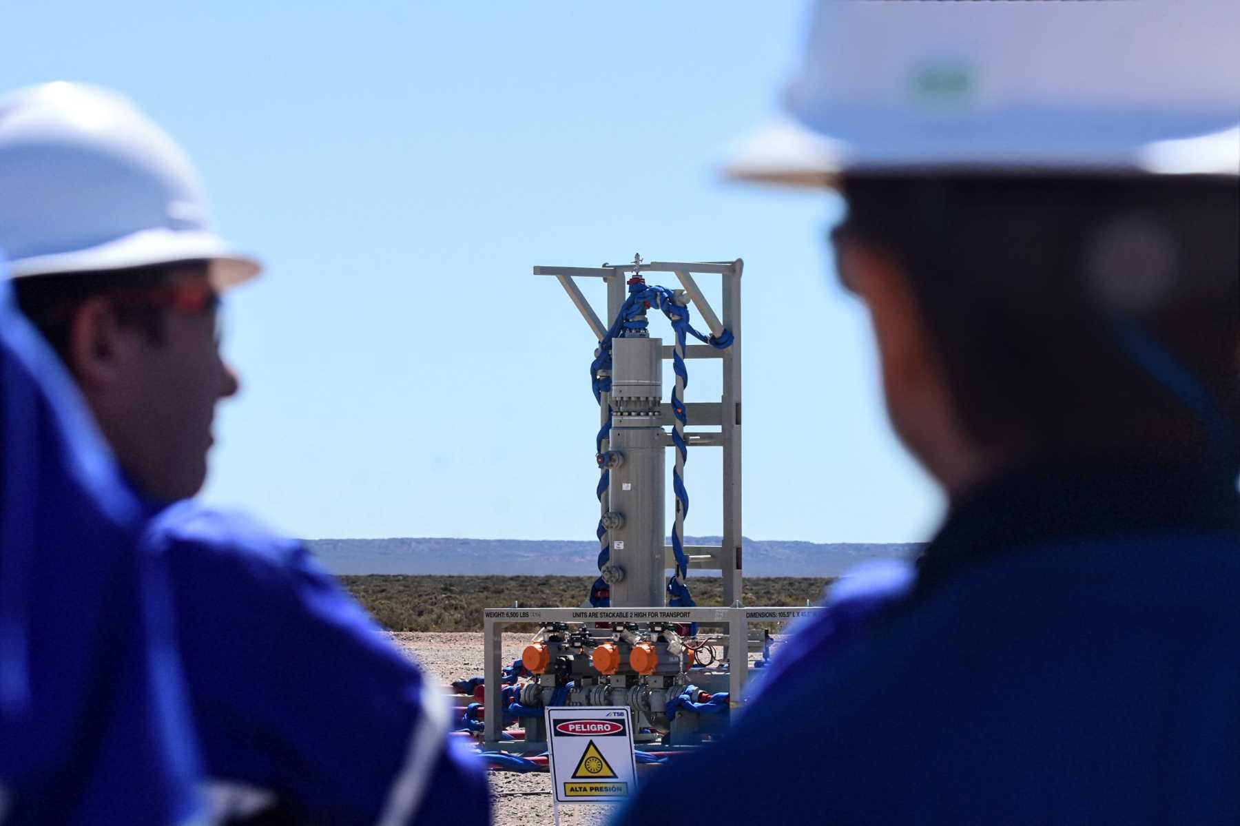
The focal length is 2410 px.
Measured in 3D, the distance from the blue coverall located at 304,687 to the sunglasses located at 180,302 is 48 cm.
